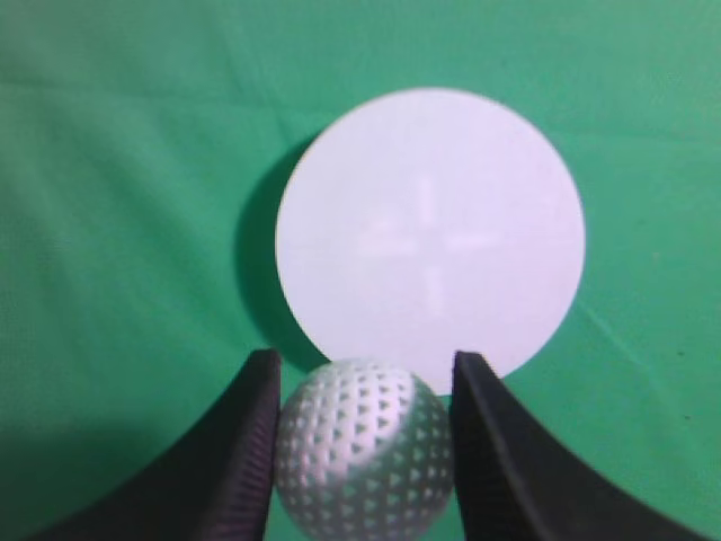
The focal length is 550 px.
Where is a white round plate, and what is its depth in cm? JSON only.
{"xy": [432, 236], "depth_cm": 22.1}
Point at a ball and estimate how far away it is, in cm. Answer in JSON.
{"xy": [364, 451], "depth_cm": 9.9}
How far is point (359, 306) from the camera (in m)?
0.223
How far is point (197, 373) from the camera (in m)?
0.240
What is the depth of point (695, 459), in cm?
21.4
